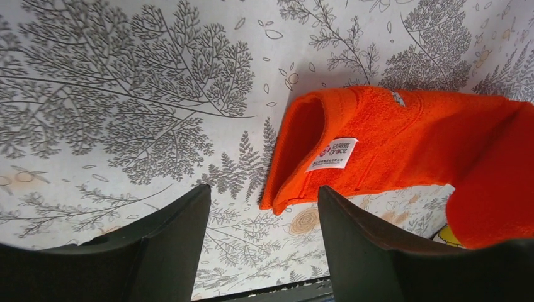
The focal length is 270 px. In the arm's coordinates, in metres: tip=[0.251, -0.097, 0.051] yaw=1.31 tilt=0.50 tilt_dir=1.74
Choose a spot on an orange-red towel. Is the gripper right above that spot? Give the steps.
Orange-red towel: at (427, 138)
Going straight down, the gripper lands at: (233, 143)
Offset right in the image ≈ 0.184 m
Offset up in the image ≈ -0.040 m
Image right, in the arm's axes = (cos(yaw), sin(yaw)) = (cos(1.31), sin(1.31)) = (0.258, 0.966)
Image up, in the arm's axes = (-sin(yaw), cos(yaw)) = (-0.966, 0.258)
Move = offset right × image right + offset up × image up = 0.184 × (0.258, 0.966) + (-0.040) × (-0.966, 0.258) = (0.086, 0.167) m
New position = tip + move = (0.251, -0.097) + (0.086, 0.167) = (0.337, 0.070) m
Length of the move = √(0.086² + 0.167²) = 0.188 m
Lined up (within 0.02 m)? 0.188 ≥ 0.02, so no
